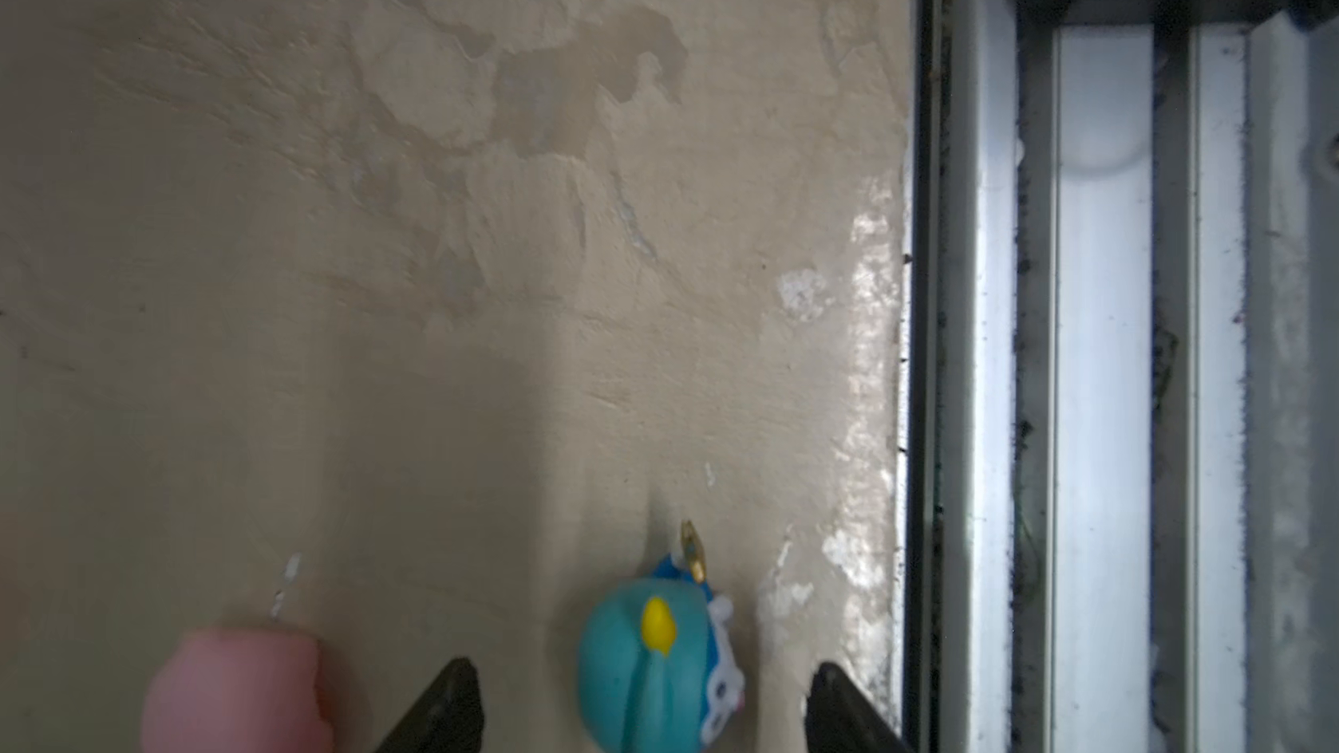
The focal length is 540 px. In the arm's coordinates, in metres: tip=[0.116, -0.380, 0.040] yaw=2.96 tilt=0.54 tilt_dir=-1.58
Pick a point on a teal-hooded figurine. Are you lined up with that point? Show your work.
Teal-hooded figurine: pixel (658, 687)
Going straight down, the gripper lands at: (646, 696)
Offset right in the image ≈ 0.002 m
Offset up in the image ≈ 0.009 m
Image right, in the arm's axes = (cos(yaw), sin(yaw)) = (cos(2.96), sin(2.96)) = (-0.984, 0.181)
Image up, in the arm's axes = (-sin(yaw), cos(yaw)) = (-0.181, -0.984)
Move = offset right × image right + offset up × image up = 0.002 × (-0.984, 0.181) + 0.009 × (-0.181, -0.984) = (-0.004, -0.008) m
New position = tip + move = (0.116, -0.380) + (-0.004, -0.008) = (0.112, -0.388) m
Length of the move = √((-0.004)² + (-0.008)²) = 0.009 m
Lined up (within 0.02 m)? 0.009 < 0.02, so yes
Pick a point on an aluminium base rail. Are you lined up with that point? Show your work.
Aluminium base rail: pixel (1101, 422)
Going straight down, the gripper lands at: (646, 696)
Offset right in the image ≈ 0.101 m
Offset up in the image ≈ 0.045 m
Image right, in the arm's axes = (cos(yaw), sin(yaw)) = (cos(2.96), sin(2.96)) = (-0.984, 0.181)
Image up, in the arm's axes = (-sin(yaw), cos(yaw)) = (-0.181, -0.984)
Move = offset right × image right + offset up × image up = 0.101 × (-0.984, 0.181) + 0.045 × (-0.181, -0.984) = (-0.108, -0.026) m
New position = tip + move = (0.116, -0.380) + (-0.108, -0.026) = (0.008, -0.406) m
Length of the move = √((-0.108)² + (-0.026)²) = 0.111 m
Lined up (within 0.02 m)? 0.111 ≥ 0.02, so no
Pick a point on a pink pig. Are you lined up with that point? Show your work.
Pink pig: pixel (231, 737)
Going straight down, the gripper lands at: (646, 696)
Offset right in the image ≈ -0.082 m
Offset up in the image ≈ -0.012 m
Image right, in the arm's axes = (cos(yaw), sin(yaw)) = (cos(2.96), sin(2.96)) = (-0.984, 0.181)
Image up, in the arm's axes = (-sin(yaw), cos(yaw)) = (-0.181, -0.984)
Move = offset right × image right + offset up × image up = -0.082 × (-0.984, 0.181) + (-0.012) × (-0.181, -0.984) = (0.083, -0.003) m
New position = tip + move = (0.116, -0.380) + (0.083, -0.003) = (0.199, -0.383) m
Length of the move = √(0.083² + (-0.003)²) = 0.083 m
Lined up (within 0.02 m)? 0.083 ≥ 0.02, so no
